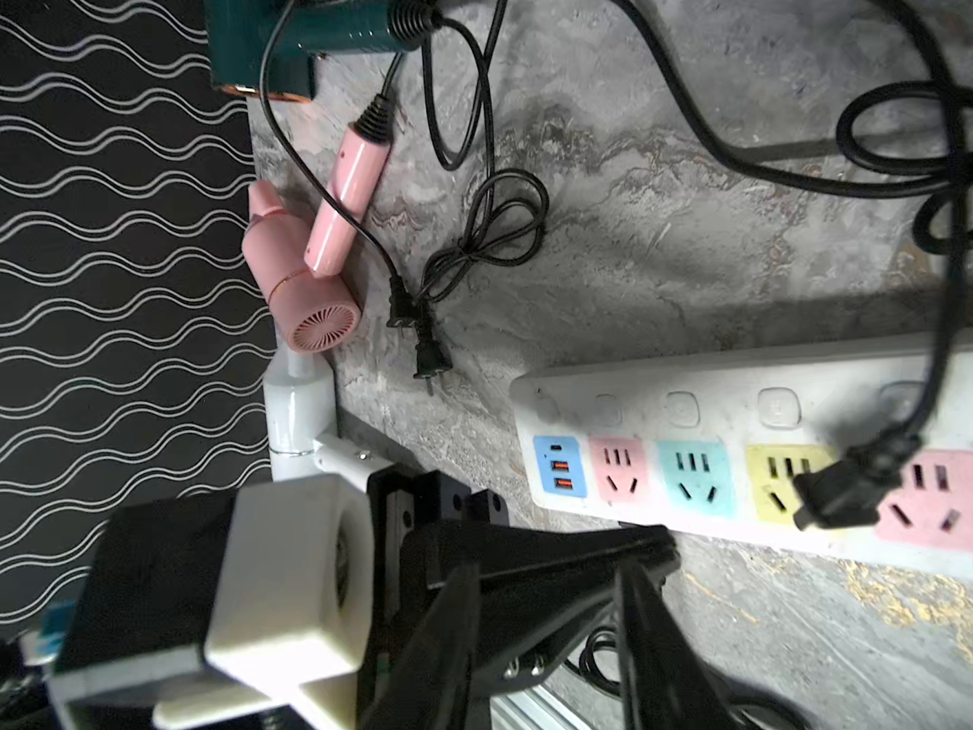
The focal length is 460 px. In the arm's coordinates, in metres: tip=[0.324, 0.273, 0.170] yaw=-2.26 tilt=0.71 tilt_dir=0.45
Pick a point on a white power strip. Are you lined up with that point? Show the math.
White power strip: at (679, 443)
Going straight down, the gripper lands at: (745, 410)
Error right in the picture: about -0.030 m
Error up in the picture: about -0.022 m
Picture right, in the arm's axes = (cos(yaw), sin(yaw)) = (cos(-2.26), sin(-2.26)) = (-0.636, -0.772)
Picture up, in the arm's axes = (-sin(yaw), cos(yaw)) = (0.772, -0.636)
Move = error right * picture right + error up * picture up = -0.030 * (-0.636, -0.772) + (-0.022) * (0.772, -0.636) = (0.002, 0.037) m
New position = tip + move = (0.324, 0.273) + (0.002, 0.037) = (0.326, 0.310) m
Distance to move = sqrt(0.002^2 + 0.037^2) = 0.037 m
Lined up (within 0.02 m)? 0.037 >= 0.02, so no
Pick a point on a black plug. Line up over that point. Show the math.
Black plug: at (844, 491)
Going straight down, the gripper lands at: (745, 410)
Error right in the picture: about 0.040 m
Error up in the picture: about -0.017 m
Picture right, in the arm's axes = (cos(yaw), sin(yaw)) = (cos(-2.26), sin(-2.26)) = (-0.636, -0.772)
Picture up, in the arm's axes = (-sin(yaw), cos(yaw)) = (0.772, -0.636)
Move = error right * picture right + error up * picture up = 0.040 * (-0.636, -0.772) + (-0.017) * (0.772, -0.636) = (-0.039, -0.020) m
New position = tip + move = (0.324, 0.273) + (-0.039, -0.020) = (0.285, 0.253) m
Distance to move = sqrt((-0.039)^2 + (-0.020)^2) = 0.044 m
Lined up already (within 0.02 m)? 0.044 >= 0.02, so no
